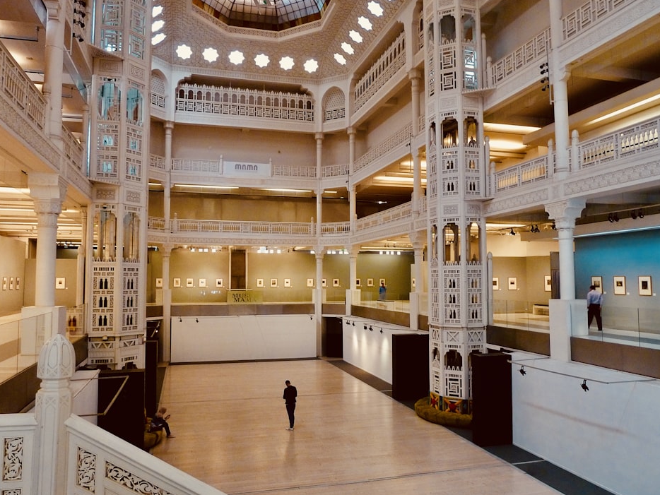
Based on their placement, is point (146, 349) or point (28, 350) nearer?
point (28, 350)

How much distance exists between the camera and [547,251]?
983 inches

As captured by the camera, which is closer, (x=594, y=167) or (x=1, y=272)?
(x=594, y=167)

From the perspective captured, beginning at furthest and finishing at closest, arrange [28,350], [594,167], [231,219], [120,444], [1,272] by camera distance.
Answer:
1. [231,219]
2. [1,272]
3. [594,167]
4. [28,350]
5. [120,444]

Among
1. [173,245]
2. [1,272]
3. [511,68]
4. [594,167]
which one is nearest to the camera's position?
[594,167]

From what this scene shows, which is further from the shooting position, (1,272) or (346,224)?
(346,224)

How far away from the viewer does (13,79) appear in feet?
30.3

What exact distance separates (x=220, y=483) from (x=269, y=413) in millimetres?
6045

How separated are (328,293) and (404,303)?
9298 mm

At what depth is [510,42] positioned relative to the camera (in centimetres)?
1792

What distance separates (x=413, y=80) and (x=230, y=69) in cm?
1322

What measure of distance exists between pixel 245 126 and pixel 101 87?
13.4m

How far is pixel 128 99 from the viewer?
17.2m

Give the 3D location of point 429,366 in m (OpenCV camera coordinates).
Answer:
(3.76, 4.51, 18.63)

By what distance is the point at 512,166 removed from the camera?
15.7m

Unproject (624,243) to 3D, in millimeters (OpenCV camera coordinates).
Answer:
(10243, -145, 17169)

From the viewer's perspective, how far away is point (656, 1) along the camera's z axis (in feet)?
35.3

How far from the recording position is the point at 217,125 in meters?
29.4

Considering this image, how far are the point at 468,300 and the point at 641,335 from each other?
608 cm

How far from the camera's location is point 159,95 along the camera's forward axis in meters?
28.6

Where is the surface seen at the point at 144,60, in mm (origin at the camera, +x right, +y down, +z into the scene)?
(-6725, -6785, 17739)

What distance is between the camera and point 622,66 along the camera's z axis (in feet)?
47.7

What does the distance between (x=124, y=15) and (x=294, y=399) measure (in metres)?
14.4
